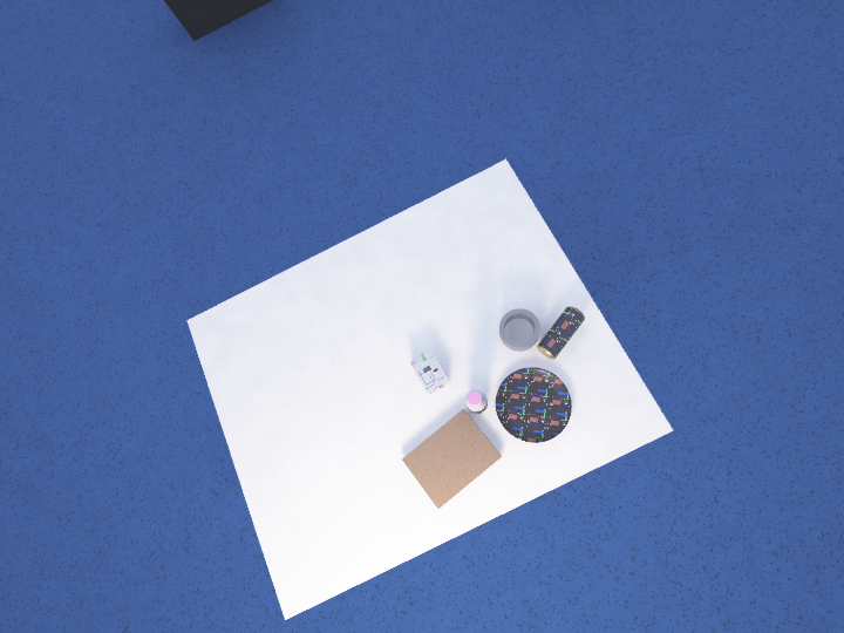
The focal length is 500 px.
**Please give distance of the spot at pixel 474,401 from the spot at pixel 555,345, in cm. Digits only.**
26.0

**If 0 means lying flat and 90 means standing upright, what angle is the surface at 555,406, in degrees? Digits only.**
2

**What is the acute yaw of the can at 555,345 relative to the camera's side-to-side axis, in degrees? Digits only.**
51

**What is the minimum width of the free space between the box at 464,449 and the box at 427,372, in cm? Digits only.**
7.7

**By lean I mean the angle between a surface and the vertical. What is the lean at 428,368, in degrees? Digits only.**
90

